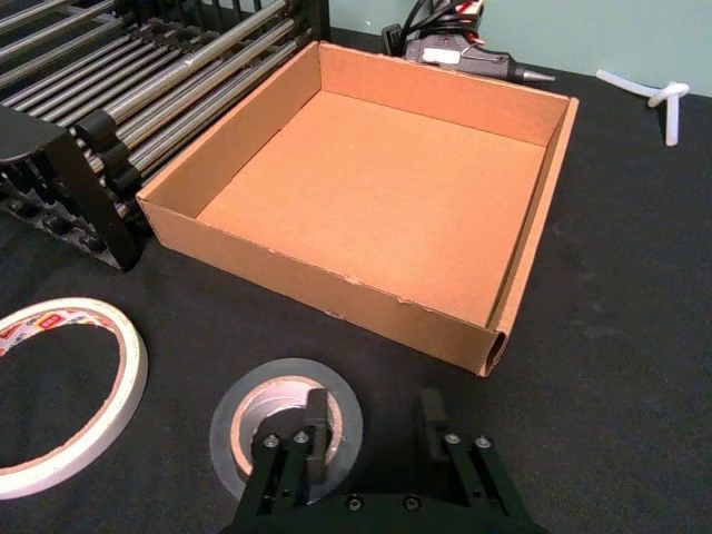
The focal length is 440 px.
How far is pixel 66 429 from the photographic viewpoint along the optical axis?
0.20 m

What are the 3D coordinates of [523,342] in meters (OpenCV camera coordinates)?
(0.083, 0.034, 0.219)

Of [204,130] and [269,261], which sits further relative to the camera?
[204,130]

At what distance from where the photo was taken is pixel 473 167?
30.4 cm

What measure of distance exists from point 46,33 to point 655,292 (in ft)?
1.55

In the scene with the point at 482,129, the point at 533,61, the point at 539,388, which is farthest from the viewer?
the point at 533,61

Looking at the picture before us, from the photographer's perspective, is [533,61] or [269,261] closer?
[269,261]

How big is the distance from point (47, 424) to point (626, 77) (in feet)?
1.55

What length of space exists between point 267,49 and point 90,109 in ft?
0.48

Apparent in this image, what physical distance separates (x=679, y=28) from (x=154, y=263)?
1.359ft

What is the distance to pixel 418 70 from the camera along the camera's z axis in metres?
0.32

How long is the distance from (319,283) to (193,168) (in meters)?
0.12

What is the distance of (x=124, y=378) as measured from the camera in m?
0.20

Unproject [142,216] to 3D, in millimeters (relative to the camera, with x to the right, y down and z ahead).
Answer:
(-126, -33, 254)

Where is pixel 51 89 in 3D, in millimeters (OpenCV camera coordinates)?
(-250, -150, 353)

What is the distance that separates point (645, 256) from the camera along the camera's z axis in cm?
25.3

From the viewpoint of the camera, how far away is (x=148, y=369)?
0.21m

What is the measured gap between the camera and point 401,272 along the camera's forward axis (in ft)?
0.81

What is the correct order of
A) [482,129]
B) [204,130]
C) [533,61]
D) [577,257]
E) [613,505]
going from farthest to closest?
[533,61], [482,129], [204,130], [577,257], [613,505]

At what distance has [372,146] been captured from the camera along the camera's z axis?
0.32m

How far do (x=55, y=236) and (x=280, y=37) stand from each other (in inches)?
7.92

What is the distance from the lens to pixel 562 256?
0.25 m

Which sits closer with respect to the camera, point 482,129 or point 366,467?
point 366,467
